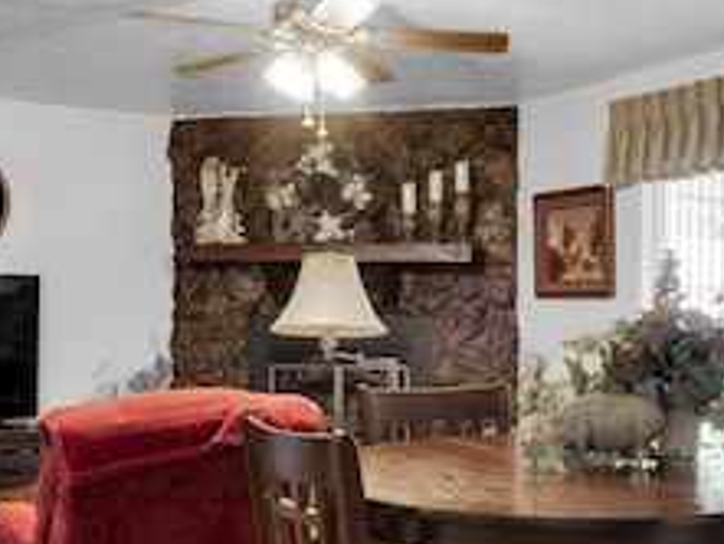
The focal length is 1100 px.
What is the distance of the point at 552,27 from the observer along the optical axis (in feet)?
14.8

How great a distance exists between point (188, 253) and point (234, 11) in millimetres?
2550

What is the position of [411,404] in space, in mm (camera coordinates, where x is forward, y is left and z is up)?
(3266, -153, -393)

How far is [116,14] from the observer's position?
183 inches

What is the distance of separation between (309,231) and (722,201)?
2561mm

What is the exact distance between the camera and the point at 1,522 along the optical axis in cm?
353

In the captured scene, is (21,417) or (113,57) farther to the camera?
(21,417)

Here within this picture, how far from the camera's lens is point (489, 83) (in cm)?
565

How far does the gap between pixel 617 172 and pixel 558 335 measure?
98cm

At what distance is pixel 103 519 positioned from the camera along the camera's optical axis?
3098 mm

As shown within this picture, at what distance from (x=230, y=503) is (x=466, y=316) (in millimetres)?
3200

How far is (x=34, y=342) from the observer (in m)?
6.42

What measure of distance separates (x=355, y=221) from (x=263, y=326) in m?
0.85

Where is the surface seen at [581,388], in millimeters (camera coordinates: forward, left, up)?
(2517, -513, -271)

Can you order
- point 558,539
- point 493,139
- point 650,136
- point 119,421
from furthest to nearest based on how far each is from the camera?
point 493,139 > point 650,136 > point 119,421 > point 558,539

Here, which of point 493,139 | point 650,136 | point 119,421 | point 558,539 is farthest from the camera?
point 493,139

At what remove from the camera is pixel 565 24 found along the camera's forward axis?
14.6 feet

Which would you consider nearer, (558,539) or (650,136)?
(558,539)

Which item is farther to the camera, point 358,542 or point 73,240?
point 73,240

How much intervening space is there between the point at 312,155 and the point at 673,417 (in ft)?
14.3

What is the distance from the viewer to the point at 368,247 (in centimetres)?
628

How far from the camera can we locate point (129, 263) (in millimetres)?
6875

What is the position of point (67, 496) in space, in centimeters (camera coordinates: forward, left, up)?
(307, 77, -60)
